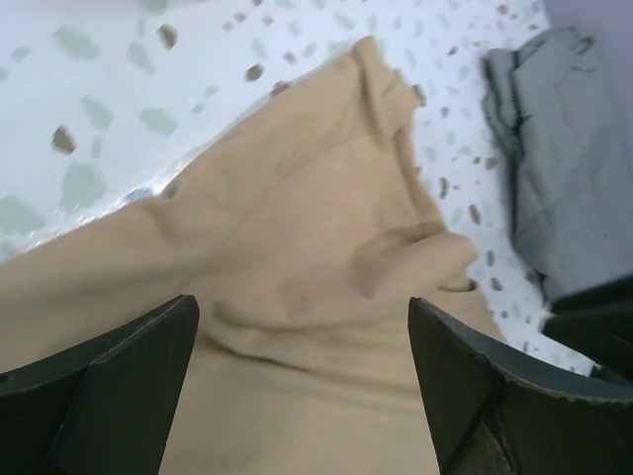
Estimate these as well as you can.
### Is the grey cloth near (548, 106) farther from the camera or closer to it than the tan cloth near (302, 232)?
farther

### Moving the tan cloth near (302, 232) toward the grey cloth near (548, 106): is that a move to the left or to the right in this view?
right

